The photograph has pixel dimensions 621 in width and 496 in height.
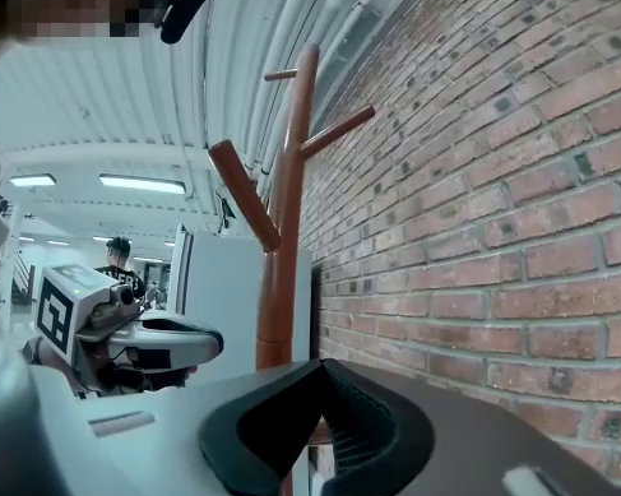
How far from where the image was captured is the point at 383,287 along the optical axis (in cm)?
48.3

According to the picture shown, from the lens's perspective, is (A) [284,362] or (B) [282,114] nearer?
(A) [284,362]

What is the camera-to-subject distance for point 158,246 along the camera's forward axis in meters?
4.03

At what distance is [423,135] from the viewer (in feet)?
1.34

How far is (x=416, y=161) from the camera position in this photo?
1.405 ft

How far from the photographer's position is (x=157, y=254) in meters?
3.97

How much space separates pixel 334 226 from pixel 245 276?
41.4 centimetres

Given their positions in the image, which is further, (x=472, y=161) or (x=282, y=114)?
(x=282, y=114)

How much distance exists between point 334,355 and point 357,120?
2.365 feet

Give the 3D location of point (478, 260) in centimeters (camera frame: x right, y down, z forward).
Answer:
(28.7, 1.4, 25.9)

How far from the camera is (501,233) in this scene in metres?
0.23

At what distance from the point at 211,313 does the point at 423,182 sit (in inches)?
29.93

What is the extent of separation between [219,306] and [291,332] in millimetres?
592

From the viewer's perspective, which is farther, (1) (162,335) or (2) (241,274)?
(2) (241,274)

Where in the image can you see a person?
(117, 258)

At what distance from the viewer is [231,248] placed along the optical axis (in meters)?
0.71

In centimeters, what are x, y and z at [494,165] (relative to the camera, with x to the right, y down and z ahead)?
(31.7, -15.9, 24.4)

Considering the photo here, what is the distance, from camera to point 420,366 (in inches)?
12.71
